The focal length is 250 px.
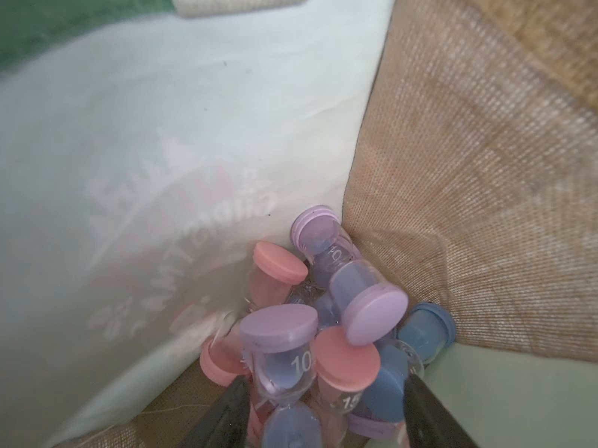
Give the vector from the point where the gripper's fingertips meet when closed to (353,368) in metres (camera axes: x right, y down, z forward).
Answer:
(0.030, 0.031, 0.060)

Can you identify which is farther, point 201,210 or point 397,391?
point 397,391

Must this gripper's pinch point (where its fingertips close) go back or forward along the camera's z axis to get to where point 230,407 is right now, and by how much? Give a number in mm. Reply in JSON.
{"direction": "back", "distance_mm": 20}

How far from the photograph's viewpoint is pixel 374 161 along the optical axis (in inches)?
5.83

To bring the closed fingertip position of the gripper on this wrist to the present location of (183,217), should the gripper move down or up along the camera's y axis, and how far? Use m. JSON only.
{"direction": "up", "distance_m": 0.057}

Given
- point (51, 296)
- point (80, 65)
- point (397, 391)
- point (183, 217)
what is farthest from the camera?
point (397, 391)

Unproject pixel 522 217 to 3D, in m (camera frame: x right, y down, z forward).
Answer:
(0.093, -0.003, 0.100)

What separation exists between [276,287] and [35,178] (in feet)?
0.437

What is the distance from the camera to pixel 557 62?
67 millimetres

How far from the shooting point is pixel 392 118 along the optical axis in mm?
120

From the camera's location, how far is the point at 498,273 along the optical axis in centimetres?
12.9

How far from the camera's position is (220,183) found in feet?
0.361

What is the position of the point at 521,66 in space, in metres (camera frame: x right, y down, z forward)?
(0.065, -0.043, 0.072)

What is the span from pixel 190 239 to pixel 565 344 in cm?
19.3

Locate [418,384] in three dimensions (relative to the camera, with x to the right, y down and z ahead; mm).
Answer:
(40, 50, 80)

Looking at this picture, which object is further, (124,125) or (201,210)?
(201,210)

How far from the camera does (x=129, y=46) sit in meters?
0.064

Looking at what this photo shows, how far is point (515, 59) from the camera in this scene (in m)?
0.072

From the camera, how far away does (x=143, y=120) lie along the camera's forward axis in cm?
7.6

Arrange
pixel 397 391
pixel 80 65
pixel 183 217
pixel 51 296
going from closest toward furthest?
pixel 80 65, pixel 51 296, pixel 183 217, pixel 397 391

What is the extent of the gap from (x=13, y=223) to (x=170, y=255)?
0.179 ft

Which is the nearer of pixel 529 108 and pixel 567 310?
pixel 529 108

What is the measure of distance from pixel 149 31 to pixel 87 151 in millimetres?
33

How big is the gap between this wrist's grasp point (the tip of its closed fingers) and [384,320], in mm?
77

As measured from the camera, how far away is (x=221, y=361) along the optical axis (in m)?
0.196

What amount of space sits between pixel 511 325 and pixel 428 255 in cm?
5.9

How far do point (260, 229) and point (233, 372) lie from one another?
0.377 feet
